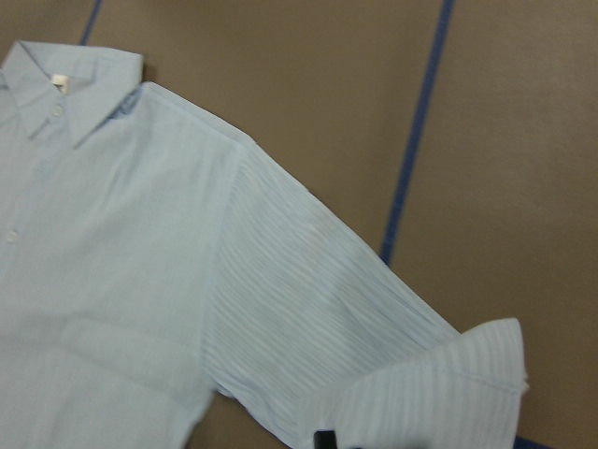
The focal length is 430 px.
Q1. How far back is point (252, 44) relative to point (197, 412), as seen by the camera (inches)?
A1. 3.0 in

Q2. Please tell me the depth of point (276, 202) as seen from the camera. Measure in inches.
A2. 14.9 in

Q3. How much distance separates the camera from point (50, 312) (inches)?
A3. 16.6 in

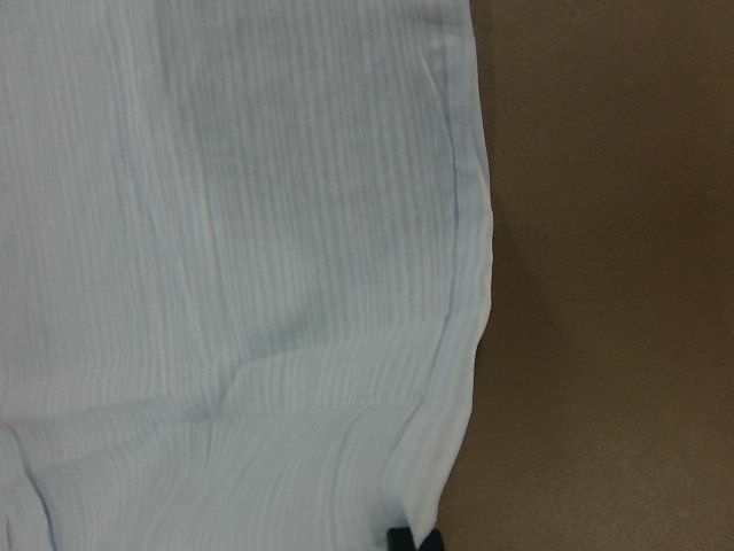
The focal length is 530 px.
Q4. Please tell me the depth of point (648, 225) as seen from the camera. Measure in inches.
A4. 8.7 in

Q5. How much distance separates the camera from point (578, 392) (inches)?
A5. 9.2 in

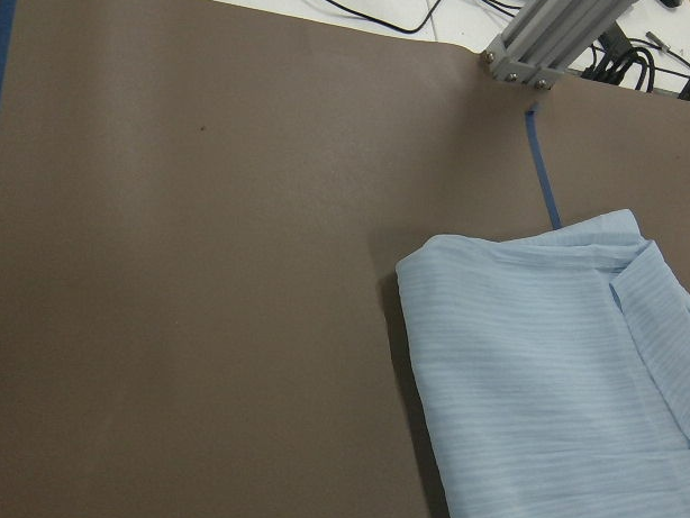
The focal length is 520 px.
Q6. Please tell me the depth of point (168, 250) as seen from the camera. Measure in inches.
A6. 11.7 in

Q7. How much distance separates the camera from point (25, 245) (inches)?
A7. 10.7 in

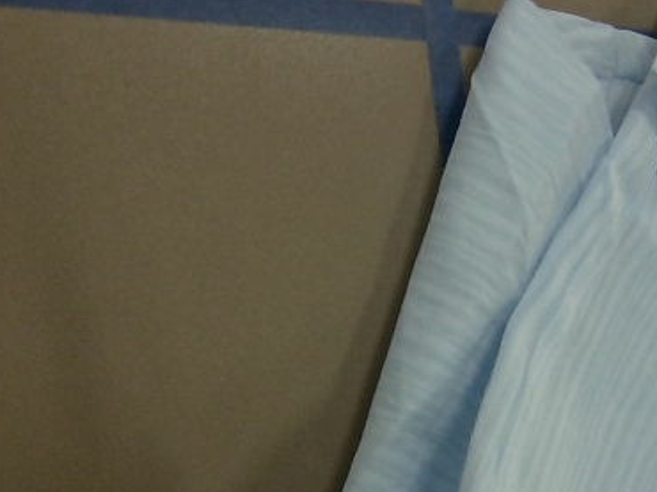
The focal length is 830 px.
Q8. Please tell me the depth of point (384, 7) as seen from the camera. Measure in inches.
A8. 8.6 in

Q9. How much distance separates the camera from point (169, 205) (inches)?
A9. 7.5 in

